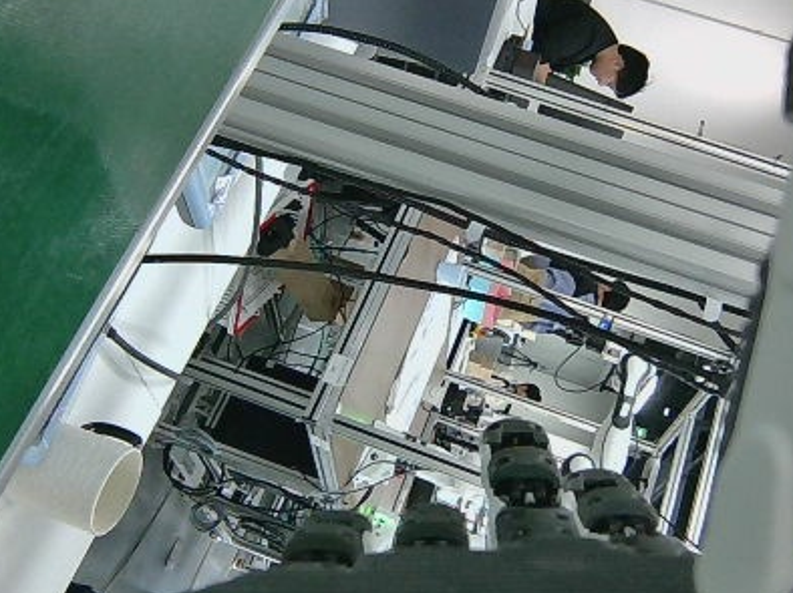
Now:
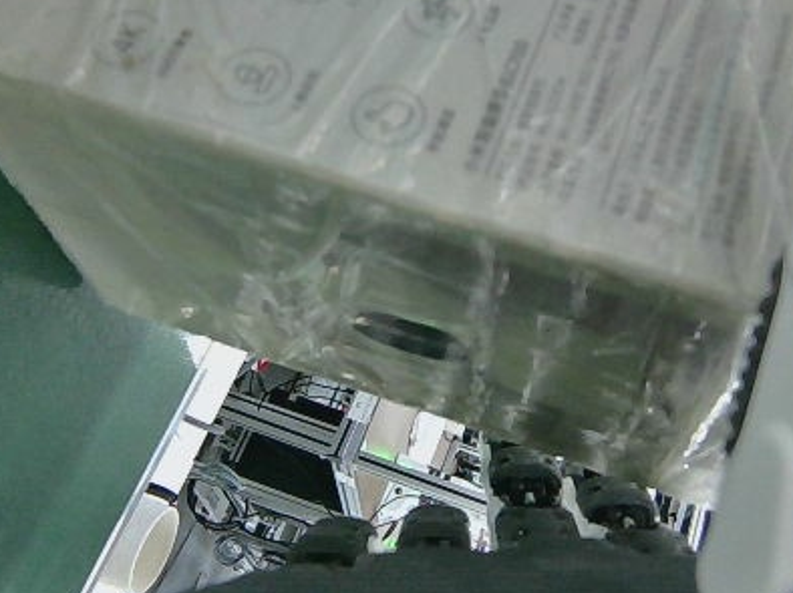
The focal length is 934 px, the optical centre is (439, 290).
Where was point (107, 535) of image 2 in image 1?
[29, 405]
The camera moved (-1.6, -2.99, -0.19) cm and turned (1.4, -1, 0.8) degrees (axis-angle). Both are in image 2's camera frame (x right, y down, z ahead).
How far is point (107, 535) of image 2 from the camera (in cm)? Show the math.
Same point in image 1: (29, 405)
Lens distortion: small
With the camera's turn undone = (29, 405) rotated by (-1.4, 1, -0.8) degrees = (49, 433)
Disparity in y = 433 - 535 = -102 px
Pixels from centre = 433 - 290 = 143 px
Depth = (focal length * move down - pixels from centre * move ahead) / disparity = (934 * (-2.99) - 143 * (-0.19)) / (-102) = (-2792.66 - (-27.17)) / (-102) = -2765.49 / (-102) = 27.1 cm
